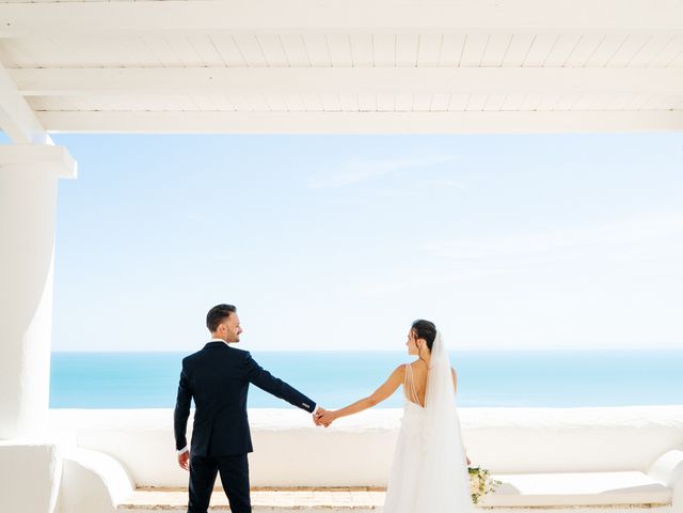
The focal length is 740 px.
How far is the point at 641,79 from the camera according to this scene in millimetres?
5383

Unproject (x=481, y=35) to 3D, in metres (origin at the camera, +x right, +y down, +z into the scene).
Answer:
(0.93, -1.46, 4.90)

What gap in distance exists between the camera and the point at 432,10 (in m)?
4.35

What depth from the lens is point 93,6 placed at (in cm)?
443

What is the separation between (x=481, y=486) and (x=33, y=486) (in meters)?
3.27

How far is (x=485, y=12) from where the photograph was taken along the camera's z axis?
4332 mm

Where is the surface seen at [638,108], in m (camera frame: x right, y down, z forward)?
(2.47, -1.23, 6.15)

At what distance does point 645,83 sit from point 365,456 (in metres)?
3.60

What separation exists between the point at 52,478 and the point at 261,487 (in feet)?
5.30

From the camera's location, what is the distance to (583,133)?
243 inches

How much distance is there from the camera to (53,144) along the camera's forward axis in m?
5.98

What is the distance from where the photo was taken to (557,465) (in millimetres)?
6312

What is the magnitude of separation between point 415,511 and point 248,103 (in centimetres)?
334

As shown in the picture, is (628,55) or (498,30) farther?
(628,55)

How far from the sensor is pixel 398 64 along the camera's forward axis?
209 inches

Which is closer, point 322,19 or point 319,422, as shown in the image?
point 322,19

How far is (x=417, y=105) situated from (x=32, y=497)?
4216 millimetres

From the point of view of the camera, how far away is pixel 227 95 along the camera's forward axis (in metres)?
5.79

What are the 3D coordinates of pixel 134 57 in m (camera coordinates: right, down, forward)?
(-1.47, -1.41, 5.26)

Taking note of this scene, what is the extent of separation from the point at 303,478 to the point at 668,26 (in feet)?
14.0

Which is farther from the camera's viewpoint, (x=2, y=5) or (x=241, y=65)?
(x=241, y=65)
